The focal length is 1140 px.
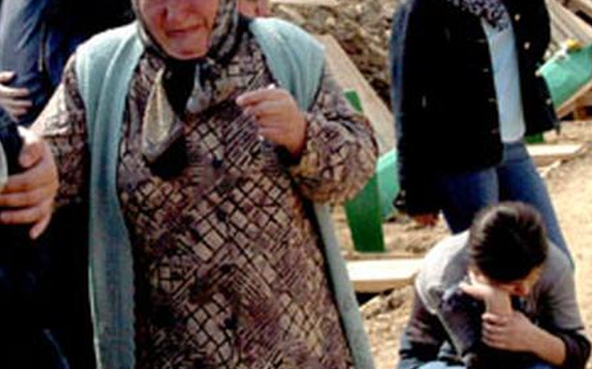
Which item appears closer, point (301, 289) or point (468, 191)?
point (301, 289)

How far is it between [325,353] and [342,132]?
453 millimetres

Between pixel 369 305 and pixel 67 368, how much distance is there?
11.5ft

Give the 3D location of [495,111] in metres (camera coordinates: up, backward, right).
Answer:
(0.25, -3.82, 0.67)

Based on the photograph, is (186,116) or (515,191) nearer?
(186,116)

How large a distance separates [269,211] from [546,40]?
2353 mm

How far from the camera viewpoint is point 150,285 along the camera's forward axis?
2341mm

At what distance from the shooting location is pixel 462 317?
11.2 ft

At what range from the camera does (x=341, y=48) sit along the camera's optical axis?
11193mm

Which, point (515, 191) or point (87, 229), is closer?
point (87, 229)

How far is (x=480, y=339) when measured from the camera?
11.1 ft

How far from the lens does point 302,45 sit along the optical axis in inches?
93.7

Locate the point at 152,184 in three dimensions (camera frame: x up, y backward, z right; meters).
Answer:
(0.00, -2.28, -0.28)

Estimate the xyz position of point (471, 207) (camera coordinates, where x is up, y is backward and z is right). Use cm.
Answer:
(-8, -386, 59)

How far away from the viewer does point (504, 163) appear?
4.08 metres

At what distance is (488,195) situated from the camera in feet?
12.7

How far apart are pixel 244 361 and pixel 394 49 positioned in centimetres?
181

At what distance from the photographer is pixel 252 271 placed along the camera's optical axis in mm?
2269

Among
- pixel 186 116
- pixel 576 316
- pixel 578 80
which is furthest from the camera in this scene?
pixel 578 80

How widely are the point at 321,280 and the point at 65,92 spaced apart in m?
0.66

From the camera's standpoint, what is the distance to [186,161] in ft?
7.41

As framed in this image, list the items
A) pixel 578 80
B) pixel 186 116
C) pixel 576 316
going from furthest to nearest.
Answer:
pixel 578 80, pixel 576 316, pixel 186 116

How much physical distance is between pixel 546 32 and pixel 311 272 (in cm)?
232
